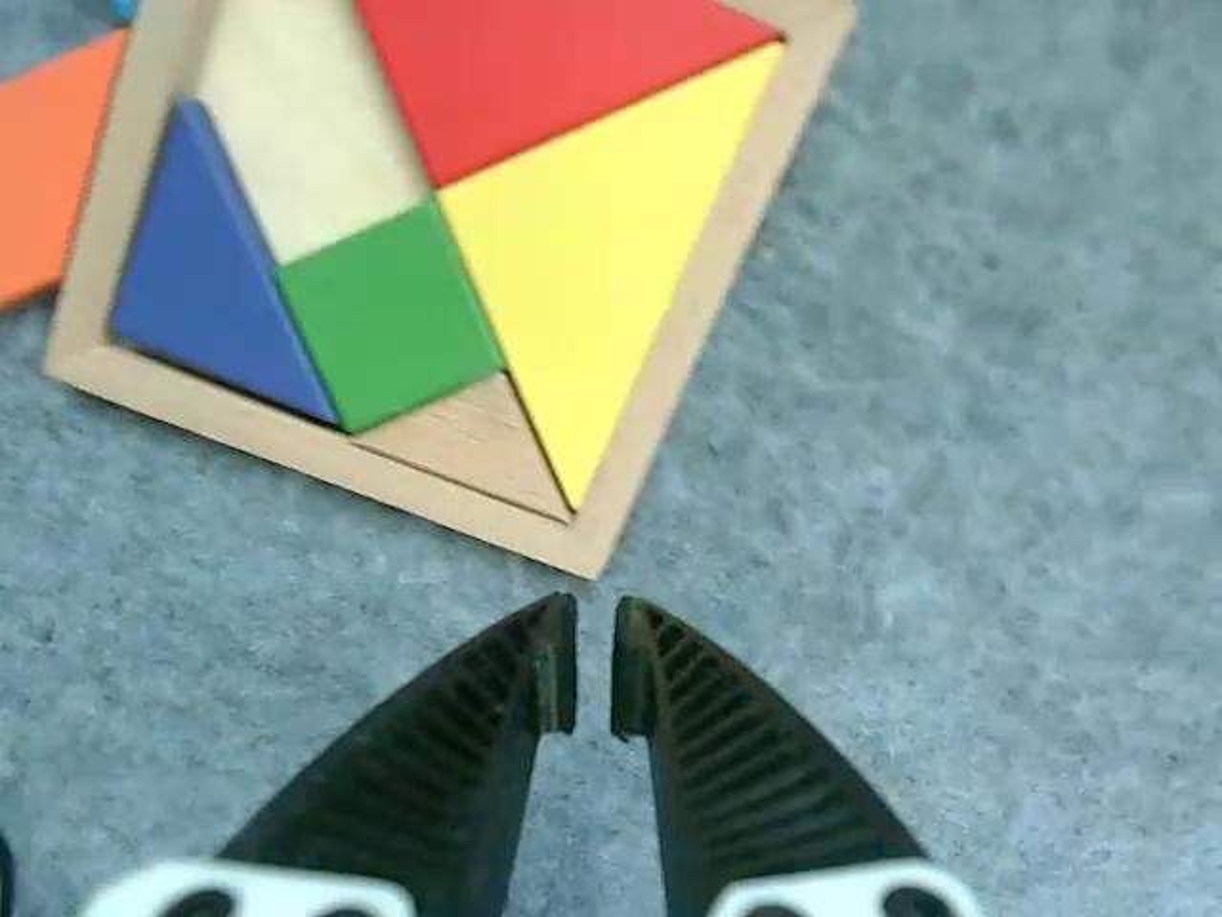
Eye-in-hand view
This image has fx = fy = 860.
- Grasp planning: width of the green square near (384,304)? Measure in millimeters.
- 35 mm.
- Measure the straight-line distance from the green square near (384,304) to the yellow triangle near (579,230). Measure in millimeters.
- 40 mm.
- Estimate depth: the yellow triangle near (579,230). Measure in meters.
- 0.163 m.
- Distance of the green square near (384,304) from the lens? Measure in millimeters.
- 167 mm.
